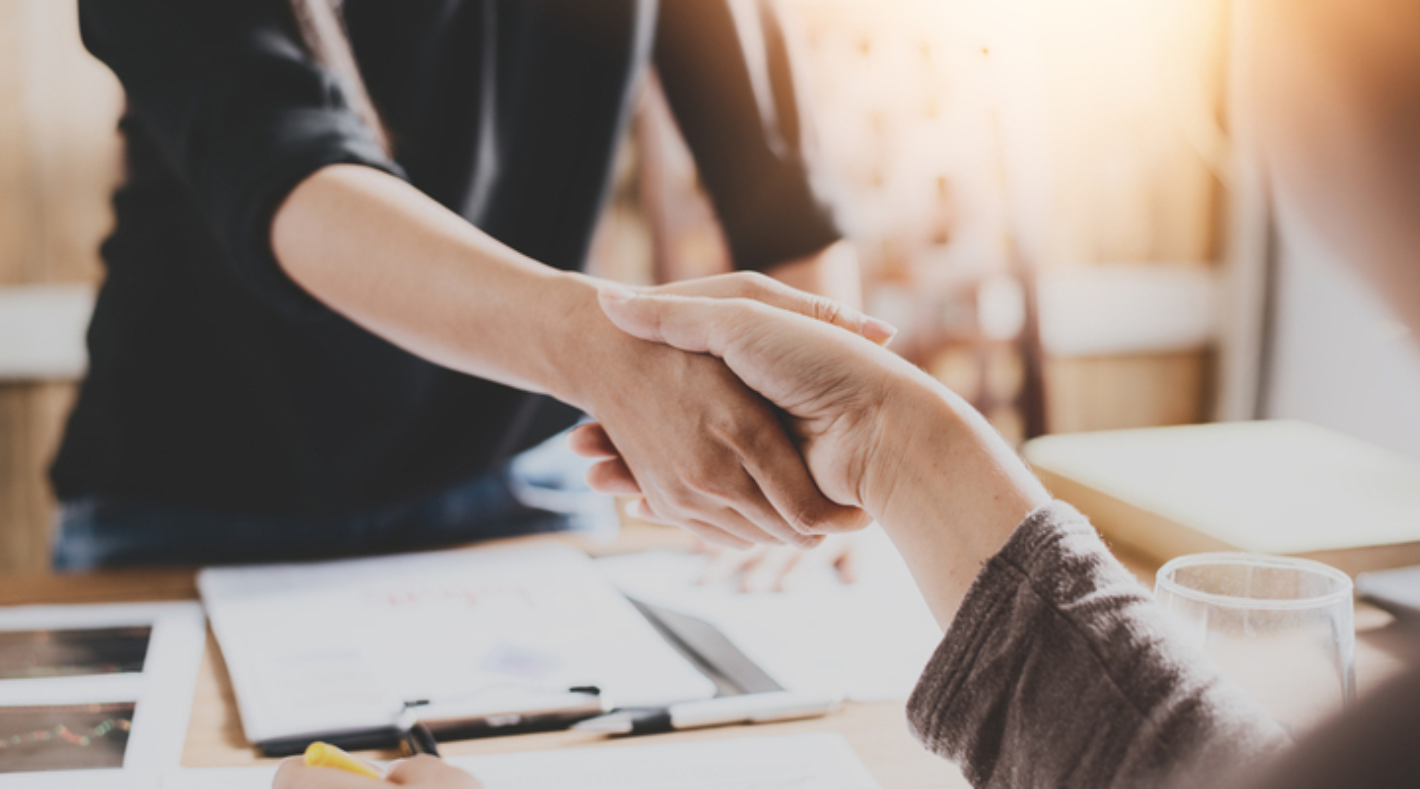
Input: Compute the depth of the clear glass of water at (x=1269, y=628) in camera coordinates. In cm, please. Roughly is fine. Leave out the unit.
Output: 52
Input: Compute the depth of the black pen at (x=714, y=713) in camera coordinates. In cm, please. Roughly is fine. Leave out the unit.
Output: 62
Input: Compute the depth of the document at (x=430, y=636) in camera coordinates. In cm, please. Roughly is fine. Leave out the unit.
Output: 69
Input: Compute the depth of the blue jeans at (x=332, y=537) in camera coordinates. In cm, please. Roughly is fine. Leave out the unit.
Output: 87
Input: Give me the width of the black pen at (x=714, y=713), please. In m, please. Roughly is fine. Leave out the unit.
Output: 0.01
